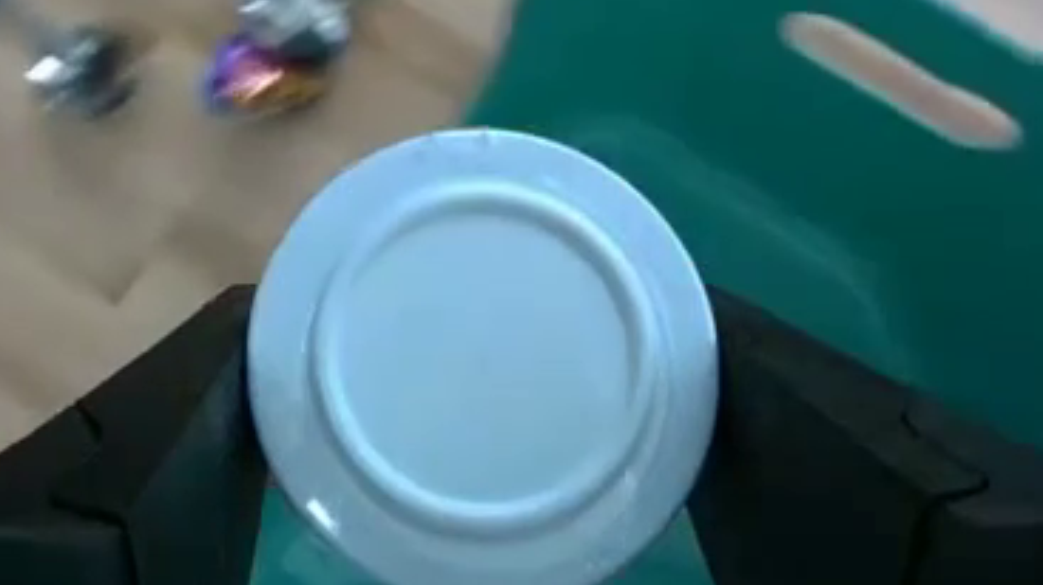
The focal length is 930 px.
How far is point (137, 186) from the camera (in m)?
0.327
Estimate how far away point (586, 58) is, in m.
0.283
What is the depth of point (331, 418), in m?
0.084
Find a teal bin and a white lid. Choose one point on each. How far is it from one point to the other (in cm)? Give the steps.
Teal bin: at (925, 194), depth: about 26.4 cm
White lid: at (484, 379), depth: about 8.5 cm
Gap across the image: about 14.4 cm
Depth gap = 26.4 - 8.5 = 17.9 cm
Distance = sqrt(gap across the image^2 + depth gap^2) = sqrt(14.4^2 + 17.9^2) = 23.0 cm
